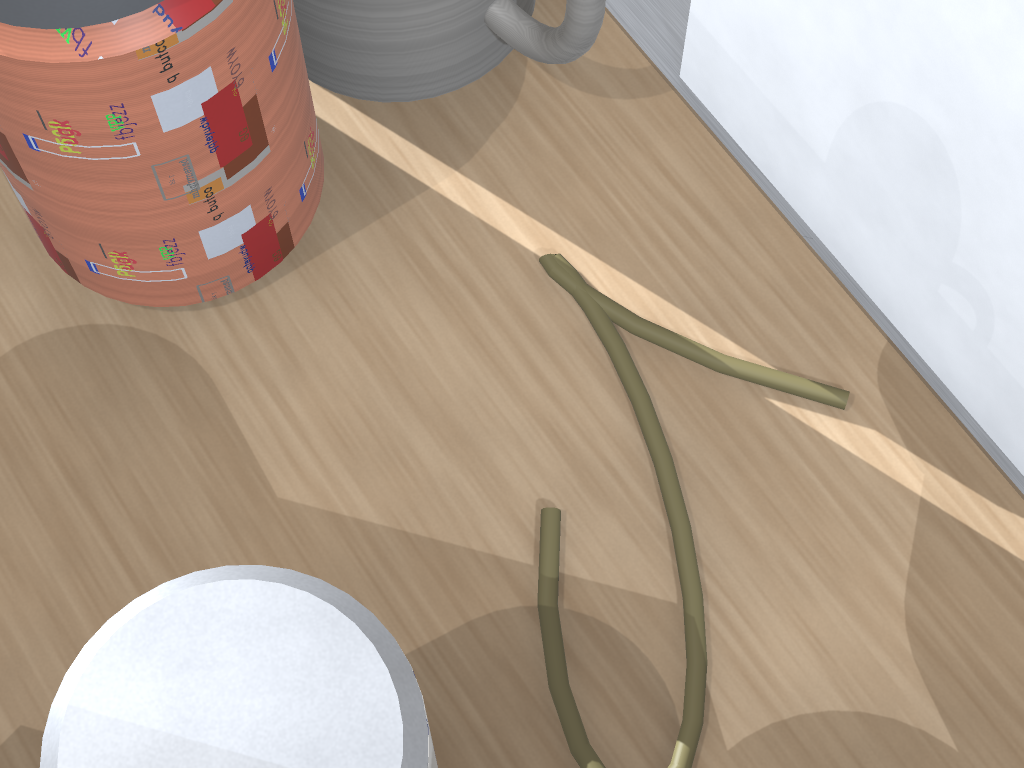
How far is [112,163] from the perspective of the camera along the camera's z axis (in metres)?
0.377

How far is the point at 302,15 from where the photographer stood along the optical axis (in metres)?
0.449

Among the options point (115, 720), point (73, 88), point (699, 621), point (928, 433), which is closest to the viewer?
point (115, 720)

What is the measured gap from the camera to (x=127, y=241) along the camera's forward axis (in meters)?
0.409

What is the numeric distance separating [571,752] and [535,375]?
0.332 ft

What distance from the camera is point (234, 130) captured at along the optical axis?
1.264 ft

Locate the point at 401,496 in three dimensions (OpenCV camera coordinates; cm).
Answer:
(-2.9, 2.9, 42.5)

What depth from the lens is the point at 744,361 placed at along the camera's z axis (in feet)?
1.430

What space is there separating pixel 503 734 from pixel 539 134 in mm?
172

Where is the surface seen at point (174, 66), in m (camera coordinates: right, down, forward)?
(-0.072, -0.068, 0.353)

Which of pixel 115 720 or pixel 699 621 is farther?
pixel 699 621

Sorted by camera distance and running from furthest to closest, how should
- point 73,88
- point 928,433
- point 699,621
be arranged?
point 928,433 > point 699,621 > point 73,88

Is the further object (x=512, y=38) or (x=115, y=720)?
(x=512, y=38)

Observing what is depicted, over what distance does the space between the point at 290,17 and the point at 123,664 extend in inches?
6.82

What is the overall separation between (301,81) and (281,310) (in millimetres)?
67

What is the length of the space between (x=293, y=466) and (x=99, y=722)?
15.5 centimetres

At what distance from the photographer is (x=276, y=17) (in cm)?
37.7

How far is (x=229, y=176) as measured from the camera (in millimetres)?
398

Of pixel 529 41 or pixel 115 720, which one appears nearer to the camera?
pixel 115 720

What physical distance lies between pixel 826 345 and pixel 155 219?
0.179 meters

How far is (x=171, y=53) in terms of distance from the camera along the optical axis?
34.9 centimetres

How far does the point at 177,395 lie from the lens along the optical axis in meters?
0.437

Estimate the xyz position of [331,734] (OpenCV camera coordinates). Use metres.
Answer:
(-0.030, 0.059, 0.277)
